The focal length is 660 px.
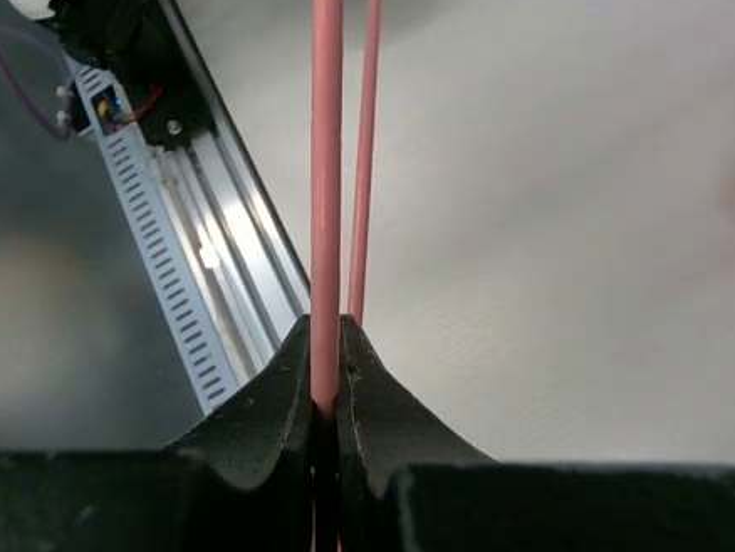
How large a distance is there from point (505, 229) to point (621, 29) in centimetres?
19.2

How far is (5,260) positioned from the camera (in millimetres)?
646

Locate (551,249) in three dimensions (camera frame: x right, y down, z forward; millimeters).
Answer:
(143, -21, 518)

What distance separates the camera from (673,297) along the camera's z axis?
490 millimetres

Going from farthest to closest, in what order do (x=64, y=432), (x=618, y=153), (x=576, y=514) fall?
(x=64, y=432), (x=618, y=153), (x=576, y=514)

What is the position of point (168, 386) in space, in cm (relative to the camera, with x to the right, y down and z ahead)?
(-17.5, 9.7, 57.6)

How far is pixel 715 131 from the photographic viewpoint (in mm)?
503

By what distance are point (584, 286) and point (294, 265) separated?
0.24 m

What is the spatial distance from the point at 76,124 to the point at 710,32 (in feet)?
1.93

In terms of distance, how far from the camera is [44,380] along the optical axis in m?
0.61

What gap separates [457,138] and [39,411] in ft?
1.49

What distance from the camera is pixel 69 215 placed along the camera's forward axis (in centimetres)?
63.7

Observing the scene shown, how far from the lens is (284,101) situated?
60.1cm

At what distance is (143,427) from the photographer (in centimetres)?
57.6

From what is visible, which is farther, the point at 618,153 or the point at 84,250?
the point at 84,250

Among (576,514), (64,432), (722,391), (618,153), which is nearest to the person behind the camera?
(576,514)

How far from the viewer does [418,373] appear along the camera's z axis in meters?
0.53

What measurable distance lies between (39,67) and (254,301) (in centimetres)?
37.2

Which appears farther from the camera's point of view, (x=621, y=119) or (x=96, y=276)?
(x=96, y=276)

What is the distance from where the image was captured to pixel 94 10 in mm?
510

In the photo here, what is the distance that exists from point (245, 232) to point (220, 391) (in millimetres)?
140

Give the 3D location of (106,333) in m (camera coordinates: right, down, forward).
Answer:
(-0.241, 0.053, 0.602)
